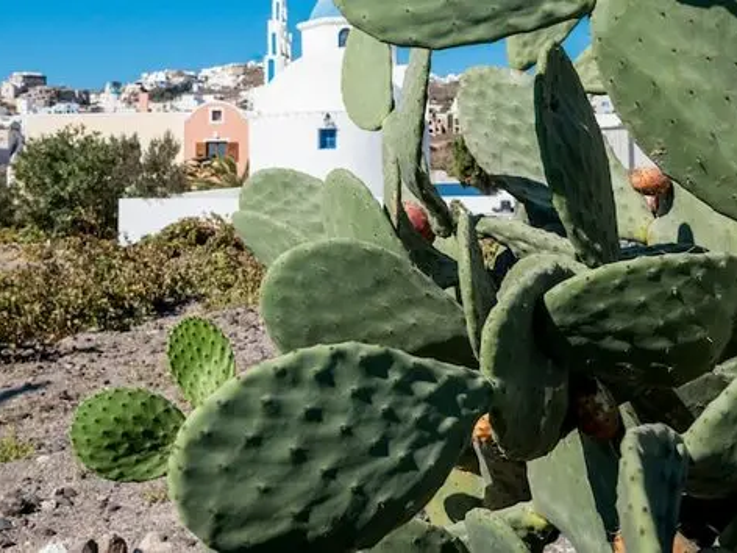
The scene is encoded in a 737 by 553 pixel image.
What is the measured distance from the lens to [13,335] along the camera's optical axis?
786 centimetres

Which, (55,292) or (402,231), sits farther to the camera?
(55,292)

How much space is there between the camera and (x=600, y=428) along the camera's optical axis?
1567mm

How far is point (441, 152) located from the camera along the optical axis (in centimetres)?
3822

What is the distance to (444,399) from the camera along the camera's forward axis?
4.44 feet

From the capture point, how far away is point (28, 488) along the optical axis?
4.56 meters

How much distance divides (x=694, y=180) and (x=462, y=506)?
0.97 metres

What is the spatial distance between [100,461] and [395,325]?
91cm

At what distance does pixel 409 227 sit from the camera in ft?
6.96

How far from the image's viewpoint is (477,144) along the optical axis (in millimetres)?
2168

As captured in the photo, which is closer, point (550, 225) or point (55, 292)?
point (550, 225)

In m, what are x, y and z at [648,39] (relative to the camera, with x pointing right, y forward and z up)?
(0.36, 1.47, 0.30)

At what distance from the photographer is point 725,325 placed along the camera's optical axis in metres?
1.49

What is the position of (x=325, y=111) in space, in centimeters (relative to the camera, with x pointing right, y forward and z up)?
(-68, 1807, 262)

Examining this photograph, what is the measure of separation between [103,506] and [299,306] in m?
2.92

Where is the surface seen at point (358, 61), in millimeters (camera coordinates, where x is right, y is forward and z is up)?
(-21, 2277, 430)

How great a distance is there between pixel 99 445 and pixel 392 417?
3.58 ft

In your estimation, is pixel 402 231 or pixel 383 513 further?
pixel 402 231

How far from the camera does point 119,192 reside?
17.2m

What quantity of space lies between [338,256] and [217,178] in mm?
18926

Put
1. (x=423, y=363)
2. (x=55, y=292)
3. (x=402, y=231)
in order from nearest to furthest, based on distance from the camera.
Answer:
(x=423, y=363) < (x=402, y=231) < (x=55, y=292)

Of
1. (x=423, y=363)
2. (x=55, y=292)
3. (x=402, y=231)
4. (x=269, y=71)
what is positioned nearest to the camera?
(x=423, y=363)

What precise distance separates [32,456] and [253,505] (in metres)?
4.06
